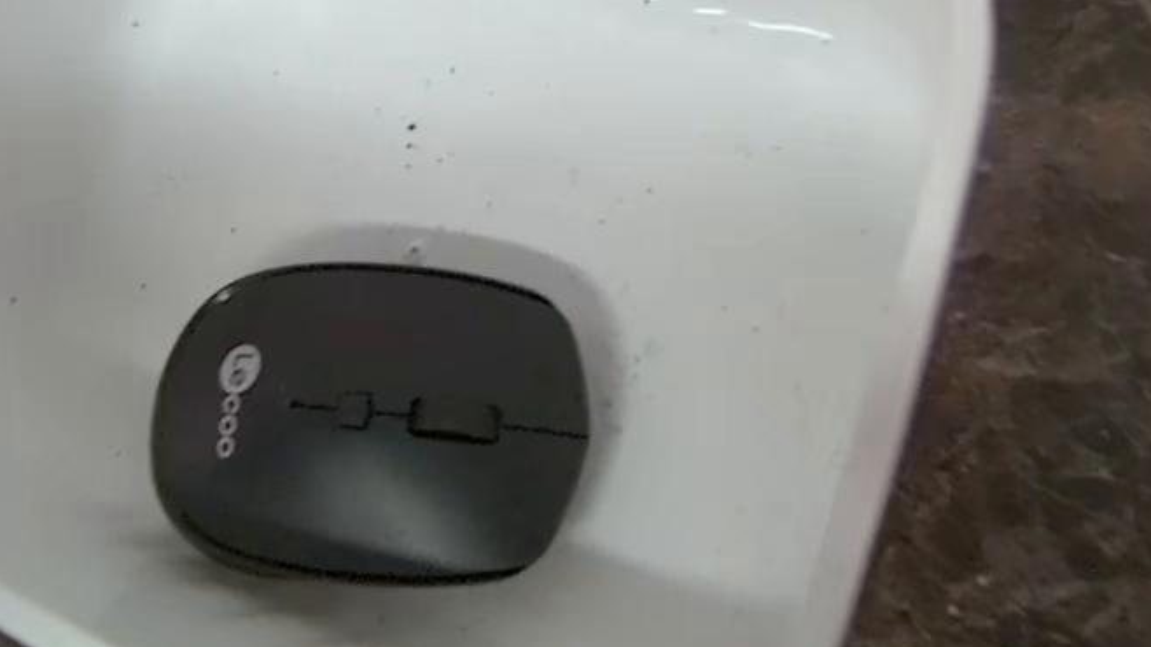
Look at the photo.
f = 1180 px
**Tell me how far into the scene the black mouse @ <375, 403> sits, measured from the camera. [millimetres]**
around 229 mm

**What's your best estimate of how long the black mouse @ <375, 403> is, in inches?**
around 3 in

